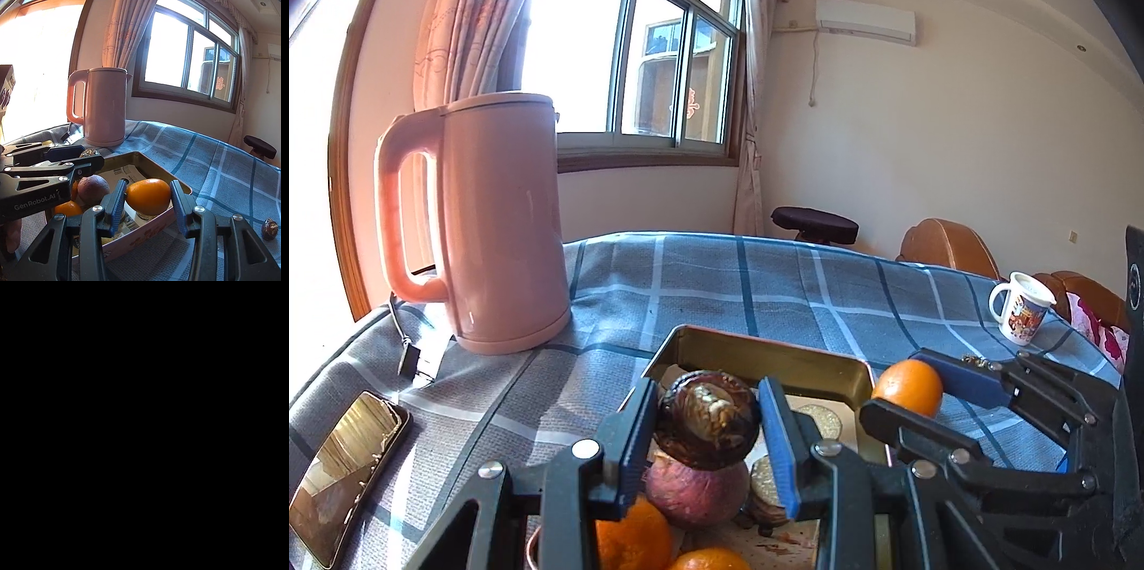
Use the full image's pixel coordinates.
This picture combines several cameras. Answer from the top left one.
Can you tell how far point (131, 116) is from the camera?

Estimated at 119.0cm.

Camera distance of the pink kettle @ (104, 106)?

The pink kettle @ (104, 106) sits about 35.6cm away.

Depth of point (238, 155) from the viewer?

30.2cm from the camera.

